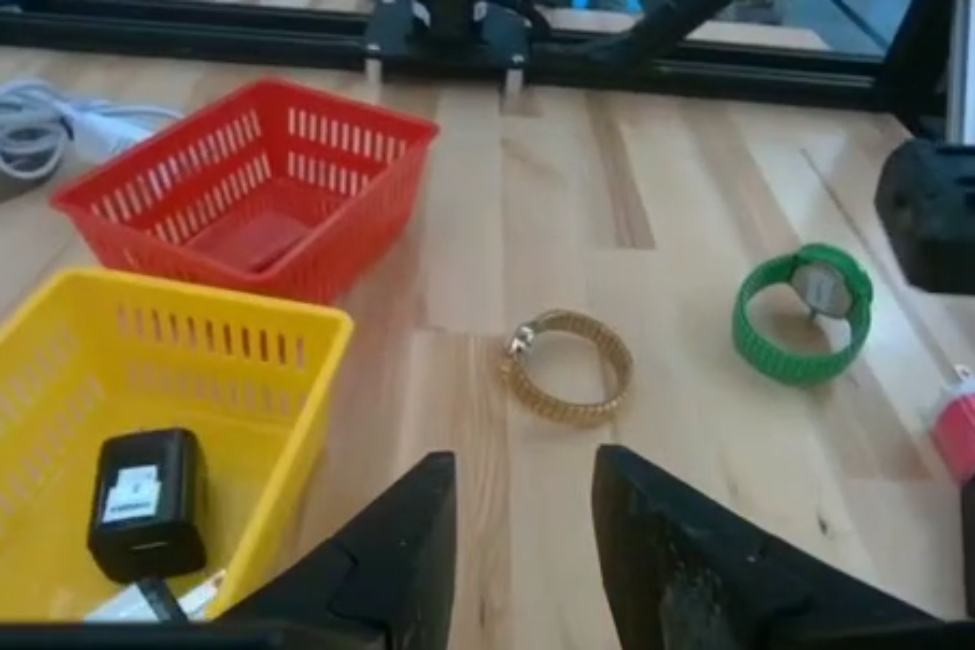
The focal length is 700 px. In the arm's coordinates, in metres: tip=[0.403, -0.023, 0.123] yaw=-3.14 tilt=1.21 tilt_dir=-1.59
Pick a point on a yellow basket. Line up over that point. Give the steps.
Yellow basket: pixel (125, 354)
Where the gripper would land: below the picture
Offset right in the picture ≈ -0.138 m
Offset up in the picture ≈ 0.135 m
Picture right, in the arm's axes = (cos(yaw), sin(yaw)) = (cos(-3.14), sin(-3.14)) = (-1.000, -0.002)
Picture up, in the arm's axes = (-sin(yaw), cos(yaw)) = (0.002, -1.000)
Move = offset right × picture right + offset up × picture up = -0.138 × (-1.000, -0.002) + 0.135 × (0.002, -1.000) = (0.138, -0.135) m
New position = tip + move = (0.403, -0.023) + (0.138, -0.135) = (0.541, -0.158) m
Length of the move = √(0.138² + (-0.135)²) = 0.193 m
Lined up to begin with (within 0.02 m)? 0.193 ≥ 0.02, so no
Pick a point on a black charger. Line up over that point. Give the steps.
Black charger: pixel (149, 481)
Where the gripper would land: below the picture
Offset right in the picture ≈ -0.105 m
Offset up in the picture ≈ 0.070 m
Picture right, in the arm's axes = (cos(yaw), sin(yaw)) = (cos(-3.14), sin(-3.14)) = (-1.000, -0.002)
Picture up, in the arm's axes = (-sin(yaw), cos(yaw)) = (0.002, -1.000)
Move = offset right × picture right + offset up × picture up = -0.105 × (-1.000, -0.002) + 0.070 × (0.002, -1.000) = (0.105, -0.070) m
New position = tip + move = (0.403, -0.023) + (0.105, -0.070) = (0.508, -0.093) m
Length of the move = √(0.105² + (-0.070)²) = 0.126 m
Lined up to begin with (within 0.02 m)? 0.126 ≥ 0.02, so no
